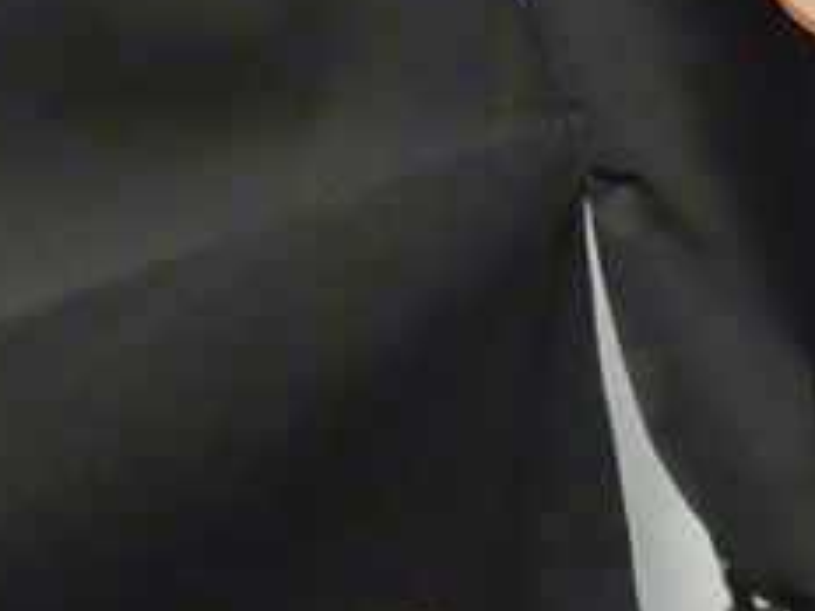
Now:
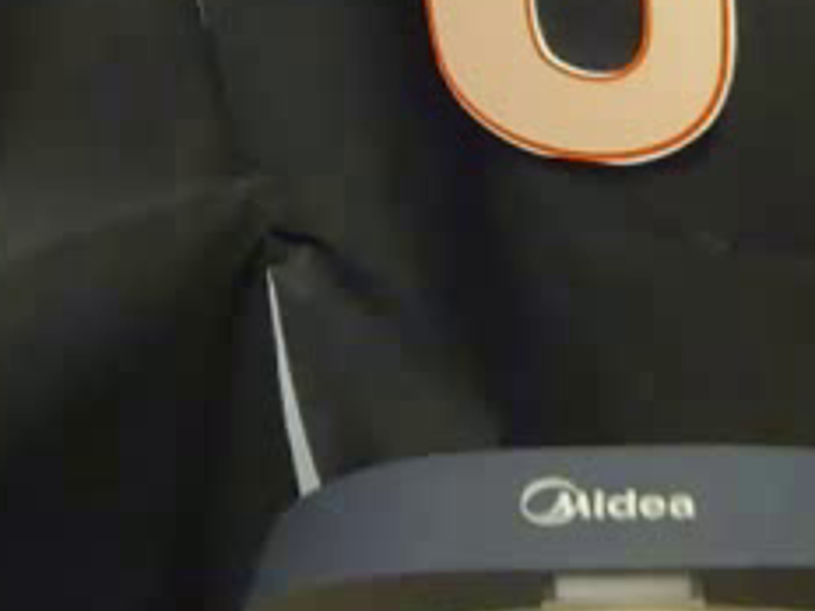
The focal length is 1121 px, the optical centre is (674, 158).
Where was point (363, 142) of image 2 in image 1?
[672, 82]
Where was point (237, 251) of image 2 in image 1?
[561, 191]
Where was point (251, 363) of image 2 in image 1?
[575, 306]
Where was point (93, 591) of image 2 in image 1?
[439, 549]
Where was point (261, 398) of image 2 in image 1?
[584, 343]
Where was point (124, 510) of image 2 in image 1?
[468, 462]
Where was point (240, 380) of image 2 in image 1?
[567, 324]
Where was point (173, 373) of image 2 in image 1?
[510, 318]
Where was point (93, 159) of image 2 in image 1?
[425, 96]
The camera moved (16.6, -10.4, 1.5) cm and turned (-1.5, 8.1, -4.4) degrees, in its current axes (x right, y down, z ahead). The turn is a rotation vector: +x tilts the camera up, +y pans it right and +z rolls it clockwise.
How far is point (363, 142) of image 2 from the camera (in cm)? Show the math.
Match in image 1: (672, 82)
Lens distortion: too large to triangulate
Depth ~ 102.0 cm
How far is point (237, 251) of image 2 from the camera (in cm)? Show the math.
Match in image 1: (561, 191)
Lens distortion: too large to triangulate
Depth ~ 103.4 cm
